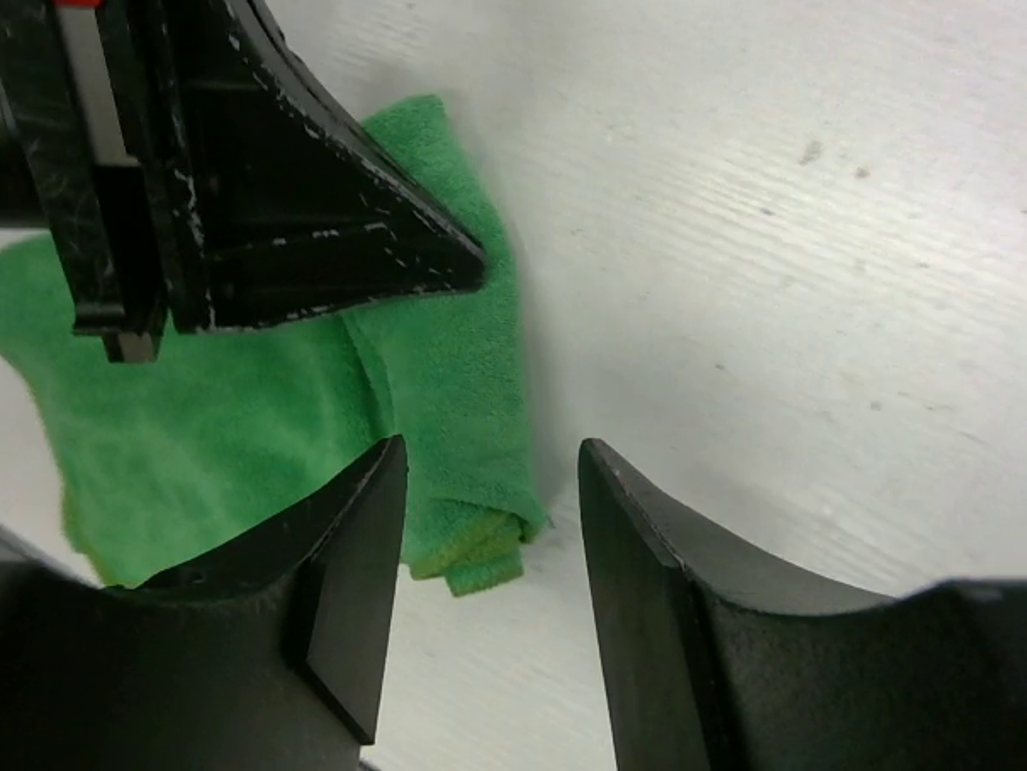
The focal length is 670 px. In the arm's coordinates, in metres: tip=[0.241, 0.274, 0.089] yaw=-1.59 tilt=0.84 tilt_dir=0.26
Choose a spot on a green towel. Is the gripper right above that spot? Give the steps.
Green towel: pixel (184, 449)
Where the gripper would land: (563, 410)
Gap right in the image ≈ -0.133 m
Gap up in the image ≈ -0.016 m
Image right, in the arm's axes = (cos(yaw), sin(yaw)) = (cos(-1.59), sin(-1.59)) = (-0.019, -1.000)
Image up, in the arm's axes = (-sin(yaw), cos(yaw)) = (1.000, -0.019)
Move = gap right * image right + gap up * image up = -0.133 * (-0.019, -1.000) + (-0.016) * (1.000, -0.019) = (-0.013, 0.133) m
New position = tip + move = (0.241, 0.274) + (-0.013, 0.133) = (0.228, 0.407) m
Length of the move = sqrt((-0.013)^2 + 0.133^2) = 0.134 m
Lined up (within 0.02 m)? 0.134 >= 0.02, so no
